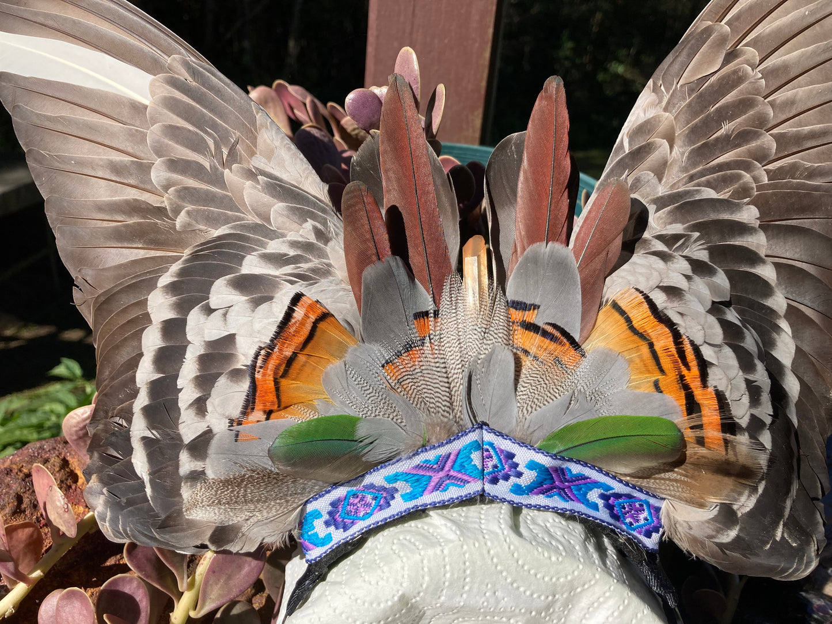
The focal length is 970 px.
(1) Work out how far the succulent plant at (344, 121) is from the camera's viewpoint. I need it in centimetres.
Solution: 70 cm
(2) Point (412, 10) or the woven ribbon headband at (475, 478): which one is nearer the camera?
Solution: the woven ribbon headband at (475, 478)
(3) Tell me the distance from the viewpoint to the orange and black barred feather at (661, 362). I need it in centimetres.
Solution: 43 cm
